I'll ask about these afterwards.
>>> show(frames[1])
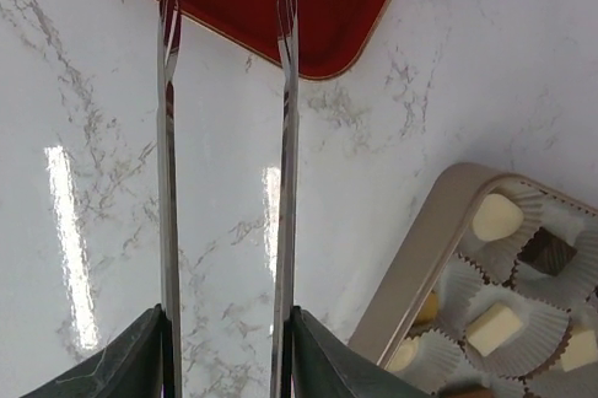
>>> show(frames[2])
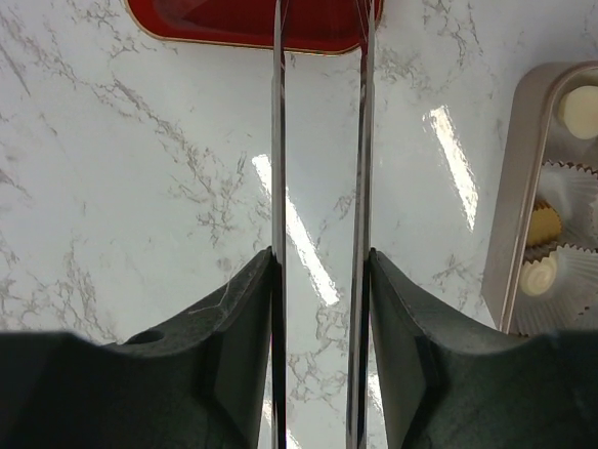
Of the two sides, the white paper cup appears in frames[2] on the right.
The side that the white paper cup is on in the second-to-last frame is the right.
